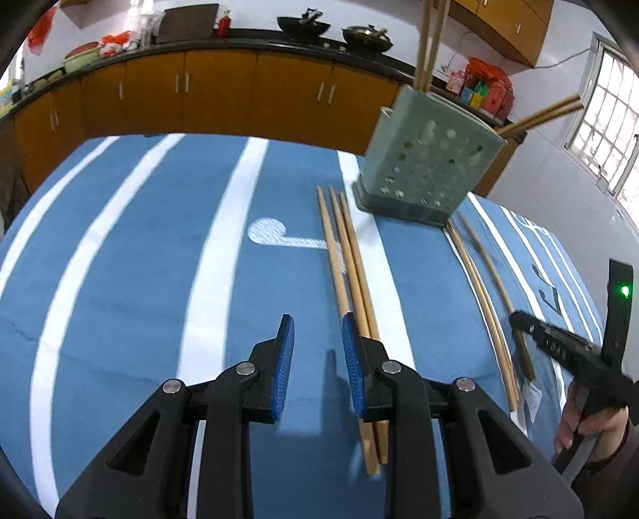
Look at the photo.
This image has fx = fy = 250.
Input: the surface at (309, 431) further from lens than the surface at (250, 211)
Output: no
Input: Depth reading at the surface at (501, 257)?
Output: ~29.4 cm
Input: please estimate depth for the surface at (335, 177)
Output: ~29.7 cm
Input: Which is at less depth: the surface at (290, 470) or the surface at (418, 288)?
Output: the surface at (290, 470)
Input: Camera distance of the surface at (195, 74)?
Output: ~86.1 cm
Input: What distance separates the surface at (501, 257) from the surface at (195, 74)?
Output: ~140.1 cm
